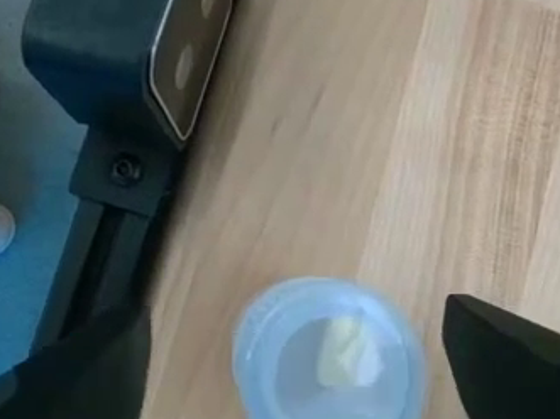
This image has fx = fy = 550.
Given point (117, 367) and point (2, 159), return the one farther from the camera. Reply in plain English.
Point (2, 159), by depth.
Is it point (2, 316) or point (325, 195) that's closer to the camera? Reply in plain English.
It looks like point (325, 195) is nearer.
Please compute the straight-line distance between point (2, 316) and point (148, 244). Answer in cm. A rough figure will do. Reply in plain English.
90 centimetres or so.
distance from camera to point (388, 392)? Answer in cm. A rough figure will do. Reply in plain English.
Point (388, 392) sits about 9 centimetres away.
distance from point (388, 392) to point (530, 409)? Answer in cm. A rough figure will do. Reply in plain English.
My estimate is 2 centimetres.
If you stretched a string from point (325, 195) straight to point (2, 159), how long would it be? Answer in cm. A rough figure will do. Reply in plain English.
Straight line: 92 centimetres.
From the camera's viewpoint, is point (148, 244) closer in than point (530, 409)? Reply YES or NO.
NO
